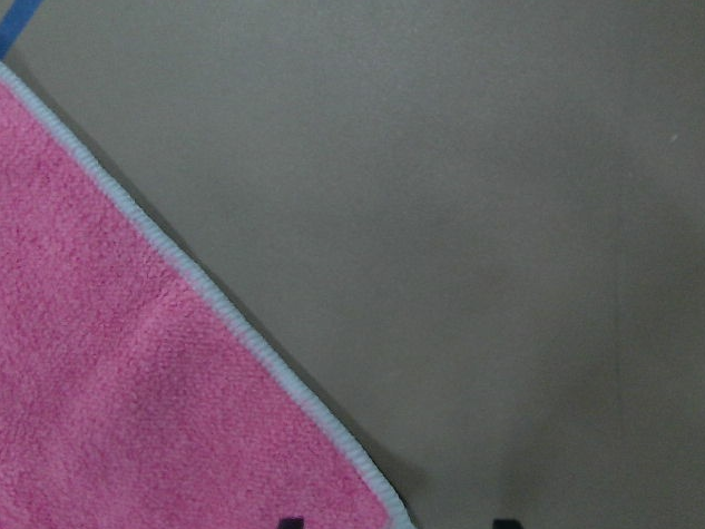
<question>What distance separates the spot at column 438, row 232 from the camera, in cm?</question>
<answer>16.0 cm</answer>
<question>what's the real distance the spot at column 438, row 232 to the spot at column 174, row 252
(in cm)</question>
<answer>9.2 cm</answer>
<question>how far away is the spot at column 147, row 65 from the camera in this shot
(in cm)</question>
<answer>18.3 cm</answer>
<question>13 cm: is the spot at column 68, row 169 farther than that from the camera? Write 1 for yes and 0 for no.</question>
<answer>1</answer>
